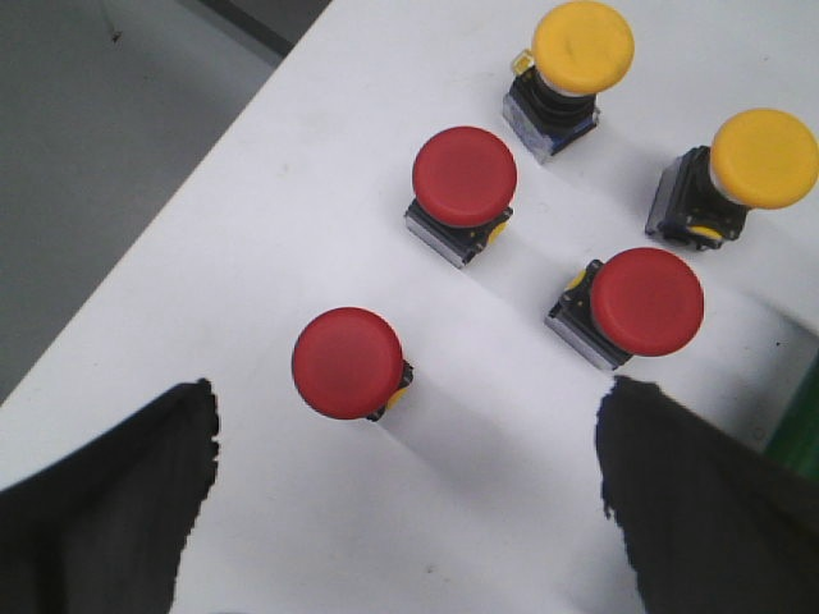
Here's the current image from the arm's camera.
Input: Check whether the width of the red button at column 465, row 172 is under 2 centimeters. Write 1 for yes and 0 for no.
Output: 0
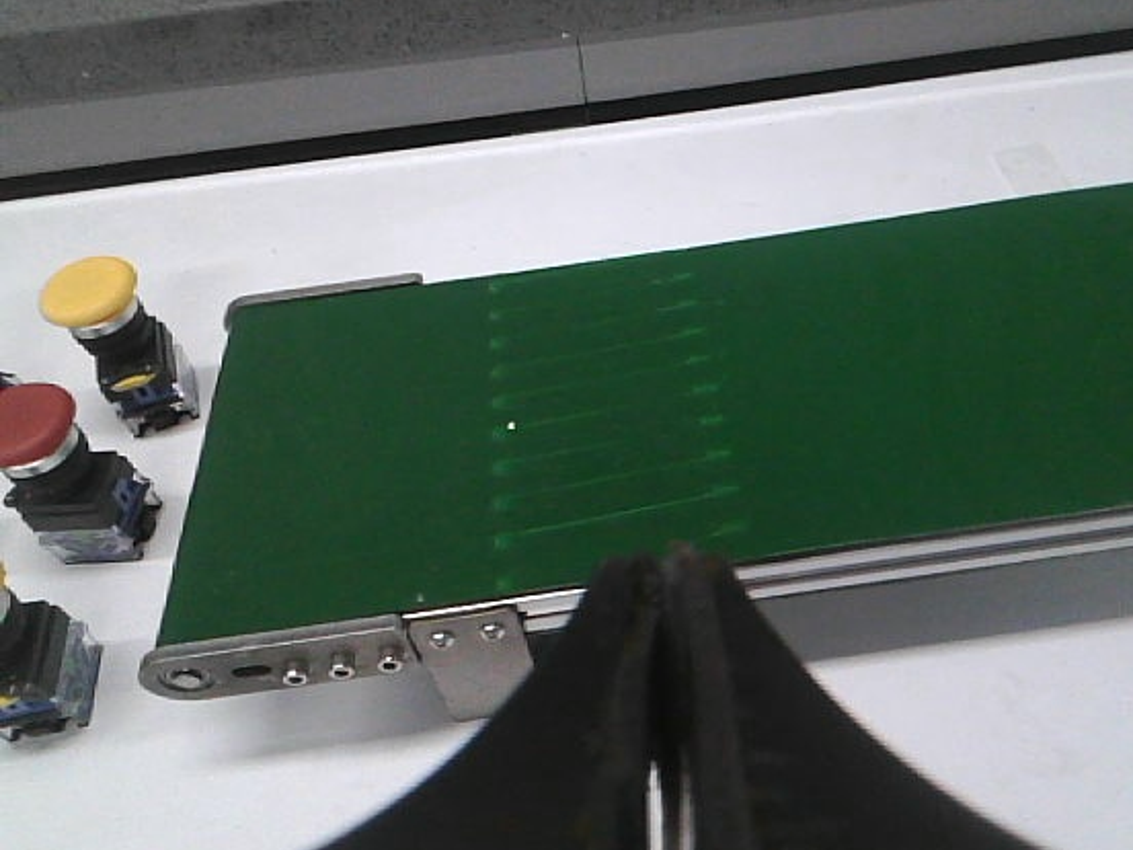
Input: Check whether the width of the yellow button at column 93, row 288 is under 2 centimeters. Write 1 for yes and 0 for no.
Output: 0
